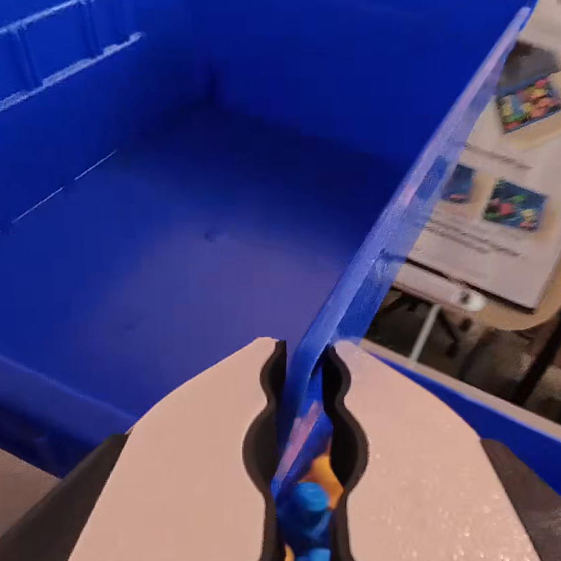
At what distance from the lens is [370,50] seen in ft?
1.108

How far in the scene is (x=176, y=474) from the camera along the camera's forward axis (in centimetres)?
8.3

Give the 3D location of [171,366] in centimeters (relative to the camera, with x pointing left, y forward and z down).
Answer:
(4.6, 22.8, 3.9)

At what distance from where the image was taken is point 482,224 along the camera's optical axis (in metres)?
0.472

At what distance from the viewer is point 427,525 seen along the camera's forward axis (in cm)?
7.1

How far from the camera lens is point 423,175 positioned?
0.176 metres

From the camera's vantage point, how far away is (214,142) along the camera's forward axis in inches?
14.29

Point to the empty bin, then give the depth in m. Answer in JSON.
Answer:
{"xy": [149, 240], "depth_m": 0.288}

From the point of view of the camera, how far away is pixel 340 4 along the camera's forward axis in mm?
335

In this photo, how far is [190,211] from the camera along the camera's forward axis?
1.014 ft

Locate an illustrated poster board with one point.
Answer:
(541, 22)
